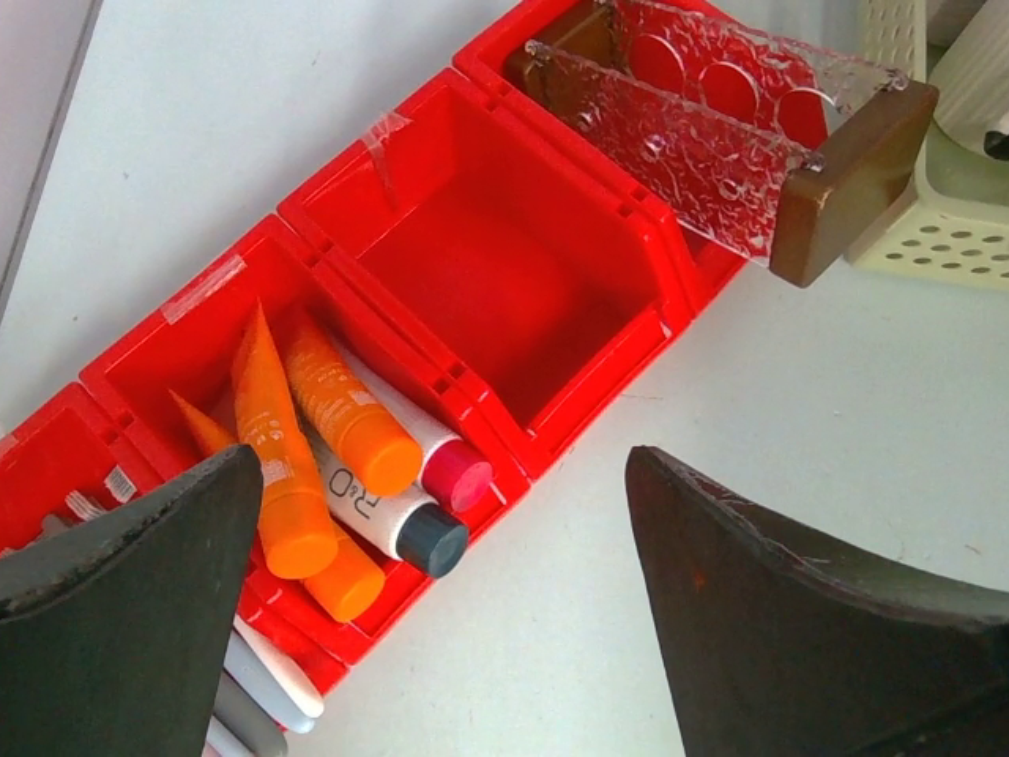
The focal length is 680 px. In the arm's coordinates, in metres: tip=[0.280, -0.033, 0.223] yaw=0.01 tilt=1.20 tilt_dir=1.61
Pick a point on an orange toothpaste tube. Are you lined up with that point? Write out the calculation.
Orange toothpaste tube: pixel (371, 442)
Where the gripper would land, going straight down: (468, 538)
Gap right in the picture ≈ -0.039 m
Gap up in the picture ≈ 0.036 m
Picture right, in the arm's axes = (cos(yaw), sin(yaw)) = (cos(0.01), sin(0.01)) = (1.000, 0.010)
Picture up, in the arm's axes = (-sin(yaw), cos(yaw)) = (-0.010, 1.000)
Move = gap right × picture right + gap up × picture up = -0.039 × (1.000, 0.010) + 0.036 × (-0.010, 1.000) = (-0.039, 0.036) m
Target = tip + move = (0.280, -0.033) + (-0.039, 0.036) = (0.241, 0.003) m
Length of the move = √((-0.039)² + 0.036²) = 0.053 m
Lined up (within 0.02 m)? 0.053 ≥ 0.02, so no
